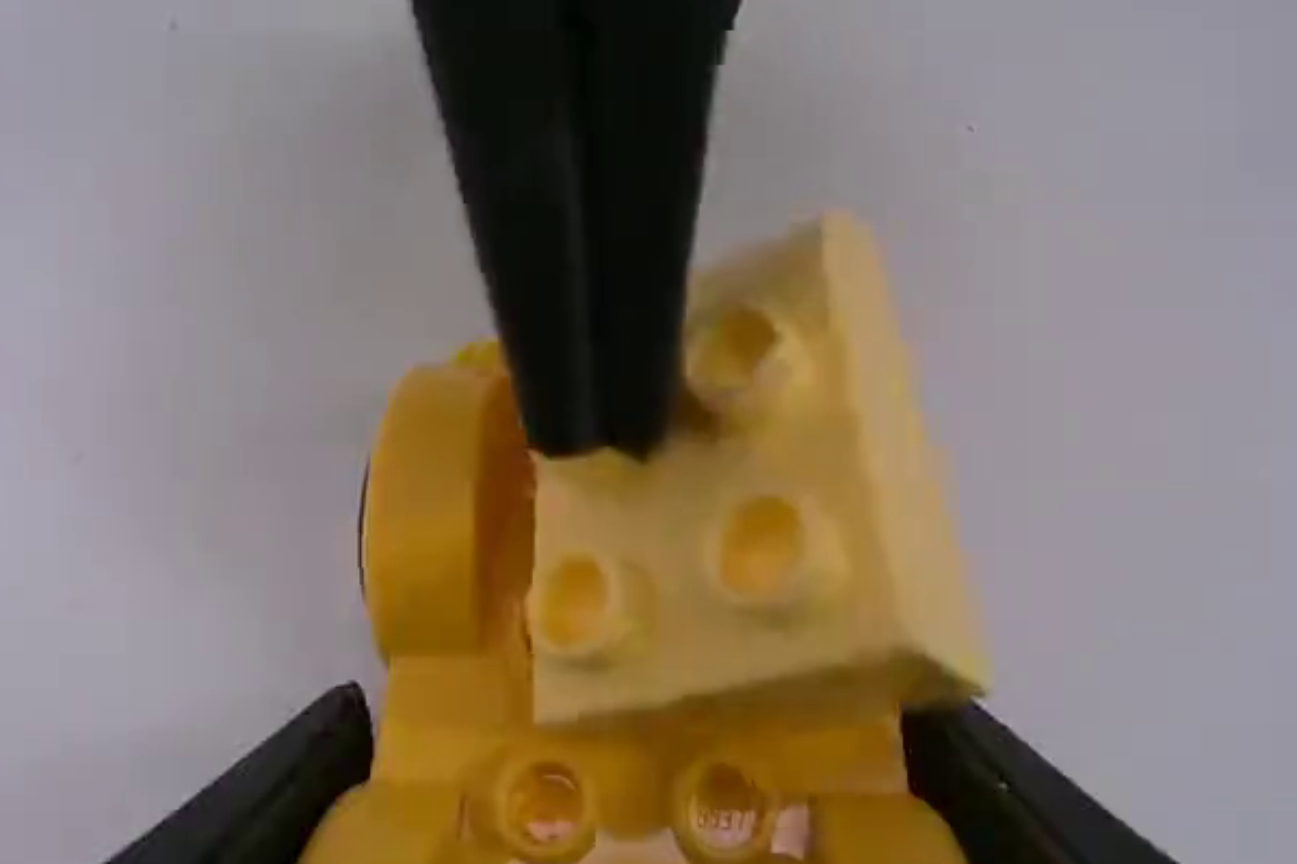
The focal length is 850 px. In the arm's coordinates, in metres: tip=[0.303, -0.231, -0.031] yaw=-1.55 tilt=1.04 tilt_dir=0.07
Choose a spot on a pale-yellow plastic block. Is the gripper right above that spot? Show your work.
Pale-yellow plastic block: pixel (700, 655)
Going straight down, the gripper lands at: (635, 726)
Error right in the image ~ 0.008 m
Error up in the image ~ -0.003 m
Image right, in the arm's axes = (cos(yaw), sin(yaw)) = (cos(-1.55), sin(-1.55)) = (0.021, -1.000)
Image up, in the arm's axes = (-sin(yaw), cos(yaw)) = (1.000, 0.021)
Move = error right * image right + error up * image up = 0.008 * (0.021, -1.000) + (-0.003) * (1.000, 0.021) = (-0.003, -0.008) m
Goal = tip + move = (0.303, -0.231) + (-0.003, -0.008) = (0.300, -0.239) m
Length of the move = sqrt((-0.003)**2 + (-0.008)**2) = 0.009 m
Lined up (within 0.02 m)? 0.009 < 0.02, so yes
